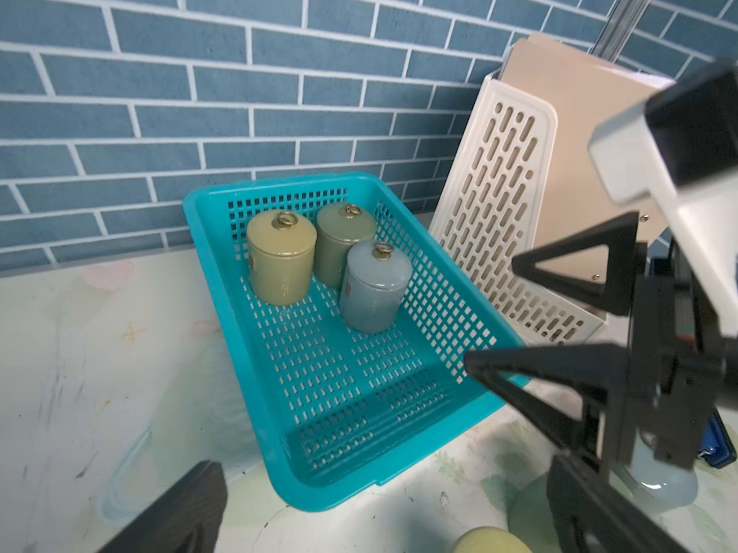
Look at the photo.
gripper lateral delta to the teal basket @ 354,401: 35 mm left
remaining stroke from fingertips to the teal basket: 213 mm
TCP lateral offset to the tea canister @ 280,231: 123 mm left
